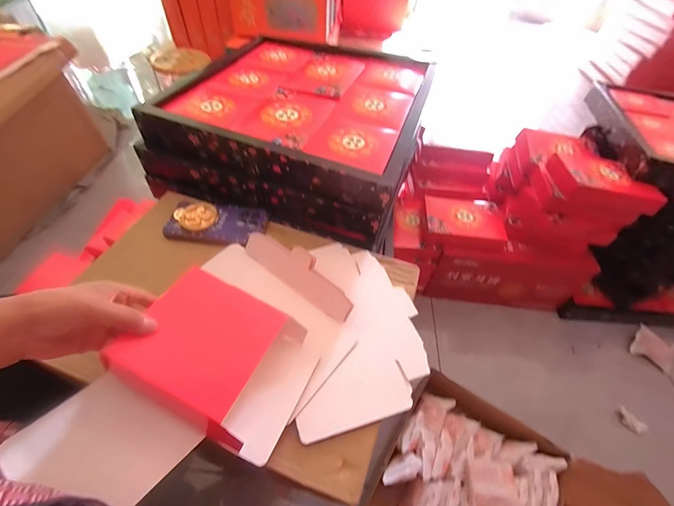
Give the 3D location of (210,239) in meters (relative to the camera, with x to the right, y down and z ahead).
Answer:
(-0.190, -0.020, 0.493)

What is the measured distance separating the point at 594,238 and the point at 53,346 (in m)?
0.99

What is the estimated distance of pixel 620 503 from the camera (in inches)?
24.86

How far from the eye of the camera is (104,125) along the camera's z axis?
4.279ft

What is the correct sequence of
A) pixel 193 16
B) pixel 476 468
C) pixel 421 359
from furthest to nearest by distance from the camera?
pixel 193 16 > pixel 476 468 > pixel 421 359

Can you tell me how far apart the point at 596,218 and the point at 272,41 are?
843 millimetres

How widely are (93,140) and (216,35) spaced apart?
0.88 meters

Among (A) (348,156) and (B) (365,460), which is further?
(A) (348,156)

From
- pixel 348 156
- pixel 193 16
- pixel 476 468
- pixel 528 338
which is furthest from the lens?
pixel 193 16

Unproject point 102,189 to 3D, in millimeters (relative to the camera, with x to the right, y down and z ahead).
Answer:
(-849, -230, 1181)

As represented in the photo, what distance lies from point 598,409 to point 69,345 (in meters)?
1.14

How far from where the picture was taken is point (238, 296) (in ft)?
1.20

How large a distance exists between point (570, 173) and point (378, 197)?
0.50 m

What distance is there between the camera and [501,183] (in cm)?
91.8

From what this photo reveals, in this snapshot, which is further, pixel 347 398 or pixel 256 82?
pixel 256 82

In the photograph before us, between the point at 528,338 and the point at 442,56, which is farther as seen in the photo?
the point at 442,56

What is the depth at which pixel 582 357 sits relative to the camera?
90.1 centimetres

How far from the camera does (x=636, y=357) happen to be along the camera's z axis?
887 millimetres

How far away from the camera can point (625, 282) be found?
87.0 centimetres

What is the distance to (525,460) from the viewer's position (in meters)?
0.64

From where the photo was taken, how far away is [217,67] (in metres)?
0.68

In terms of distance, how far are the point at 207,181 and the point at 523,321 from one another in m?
0.93

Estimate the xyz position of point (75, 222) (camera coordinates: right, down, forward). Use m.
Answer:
(-0.895, -0.103, 1.116)
